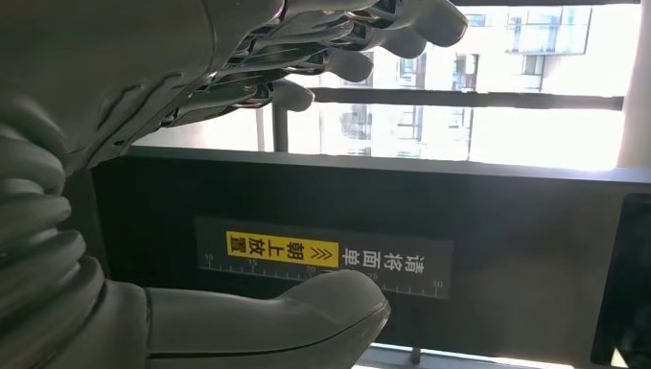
[request] Depth-wise, the spot at pixel [479, 235] or the spot at pixel [254, 273]: which comes first?
1. the spot at pixel [479, 235]
2. the spot at pixel [254, 273]
[reply] 1. the spot at pixel [479, 235]
[request] Estimate how far from the lens the spot at pixel [382, 177] is.
1. 27.7 cm
2. 52.6 cm
3. 14.5 cm
4. 7.6 cm
[reply] 1. 27.7 cm
[request] Check if the spot at pixel [630, 132] is closer to camera than the spot at pixel [395, 297].
1. No
2. Yes
[reply] 1. No
[request] quick q: the spot at pixel [520, 356] under 20 cm from the cam?
1. No
2. Yes
[reply] 1. No
[request] Kindly provide the distance between the spot at pixel [382, 177] and the spot at pixel [630, 132].
1. 103.7 cm
2. 183.5 cm
3. 33.1 cm
4. 58.6 cm
[reply] 2. 183.5 cm
[request] Is the spot at pixel [453, 229] more than 20 cm from where the picture was taken?
1. No
2. Yes
[reply] 2. Yes
